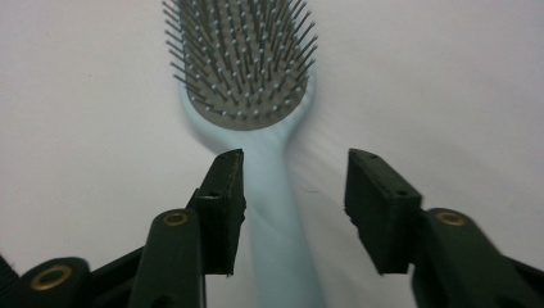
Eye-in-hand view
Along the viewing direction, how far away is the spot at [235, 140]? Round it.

15 centimeters, roughly.

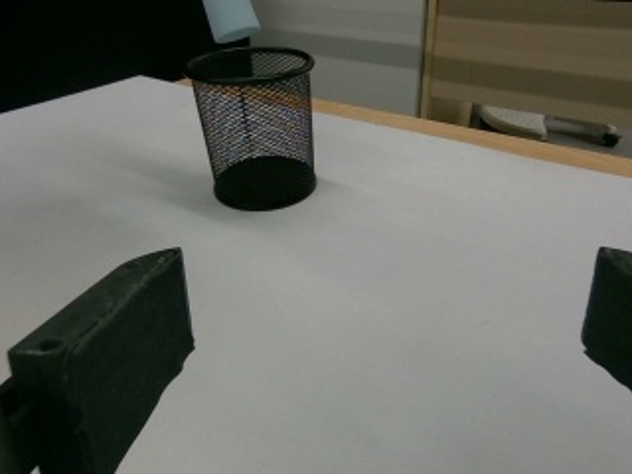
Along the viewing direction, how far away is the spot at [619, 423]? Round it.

17 centimeters, roughly.

